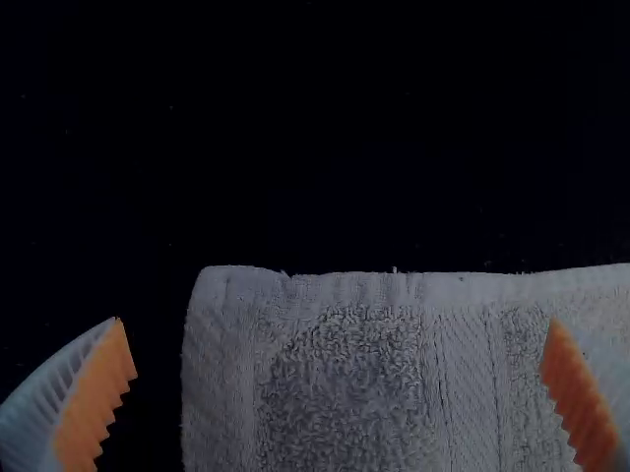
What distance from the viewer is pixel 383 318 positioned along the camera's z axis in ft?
0.453

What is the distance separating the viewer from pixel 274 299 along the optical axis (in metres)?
0.129

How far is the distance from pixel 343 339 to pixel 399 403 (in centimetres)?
2.2

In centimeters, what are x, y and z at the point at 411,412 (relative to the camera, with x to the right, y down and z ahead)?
(1.8, 4.3, 13.4)

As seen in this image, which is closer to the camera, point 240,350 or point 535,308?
point 240,350

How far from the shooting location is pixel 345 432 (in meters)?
0.126

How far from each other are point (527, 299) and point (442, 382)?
39 millimetres

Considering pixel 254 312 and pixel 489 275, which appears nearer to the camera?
pixel 254 312

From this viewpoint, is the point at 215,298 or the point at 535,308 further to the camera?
the point at 535,308

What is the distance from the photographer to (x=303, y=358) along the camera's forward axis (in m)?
0.128

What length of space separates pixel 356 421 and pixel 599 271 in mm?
102

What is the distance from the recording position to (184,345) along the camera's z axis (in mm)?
121

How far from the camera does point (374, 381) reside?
0.133 metres

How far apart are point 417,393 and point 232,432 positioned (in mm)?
49

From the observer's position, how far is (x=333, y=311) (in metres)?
0.134

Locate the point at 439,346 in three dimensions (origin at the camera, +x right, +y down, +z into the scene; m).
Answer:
(0.026, 0.027, 0.141)

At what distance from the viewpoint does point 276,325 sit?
128 millimetres

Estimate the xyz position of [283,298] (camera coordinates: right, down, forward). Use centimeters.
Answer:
(-1.5, 1.3, 13.0)

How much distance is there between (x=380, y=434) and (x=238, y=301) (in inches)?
1.91

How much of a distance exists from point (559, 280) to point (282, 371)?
94mm

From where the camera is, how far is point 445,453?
0.134 meters
